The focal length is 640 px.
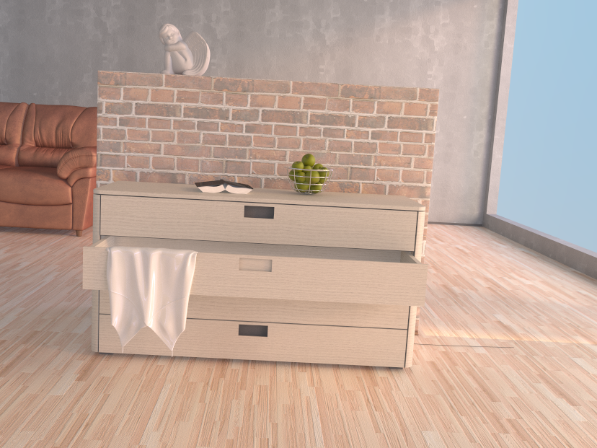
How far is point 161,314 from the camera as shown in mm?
2074

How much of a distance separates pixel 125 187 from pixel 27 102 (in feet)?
14.4

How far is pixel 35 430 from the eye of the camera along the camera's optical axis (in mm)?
1740

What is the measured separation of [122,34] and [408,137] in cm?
427

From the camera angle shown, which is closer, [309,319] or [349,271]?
[349,271]

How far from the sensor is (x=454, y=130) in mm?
6347

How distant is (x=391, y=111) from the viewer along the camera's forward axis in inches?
105

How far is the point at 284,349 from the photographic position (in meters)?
2.33

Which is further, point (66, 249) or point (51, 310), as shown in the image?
point (66, 249)

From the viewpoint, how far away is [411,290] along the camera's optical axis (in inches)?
82.6

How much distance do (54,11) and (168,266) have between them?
16.1 feet

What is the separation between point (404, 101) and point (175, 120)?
37.6 inches

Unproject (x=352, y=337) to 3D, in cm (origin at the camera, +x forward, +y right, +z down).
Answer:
(233, 20, 41)

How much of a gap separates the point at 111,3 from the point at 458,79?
135 inches

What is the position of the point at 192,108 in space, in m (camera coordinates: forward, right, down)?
(2.64, -0.44, -0.48)

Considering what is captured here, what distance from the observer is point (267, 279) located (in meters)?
2.07

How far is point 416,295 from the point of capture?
2.10 m

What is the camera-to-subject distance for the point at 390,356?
2.35 m

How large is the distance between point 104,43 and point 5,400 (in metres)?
4.86

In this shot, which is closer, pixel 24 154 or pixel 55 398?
pixel 55 398

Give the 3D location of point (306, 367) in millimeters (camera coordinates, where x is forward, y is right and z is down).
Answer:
(2344, 27, 525)

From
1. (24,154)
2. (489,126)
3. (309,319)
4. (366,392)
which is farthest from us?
(489,126)

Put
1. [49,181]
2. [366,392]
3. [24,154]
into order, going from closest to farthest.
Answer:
1. [366,392]
2. [49,181]
3. [24,154]
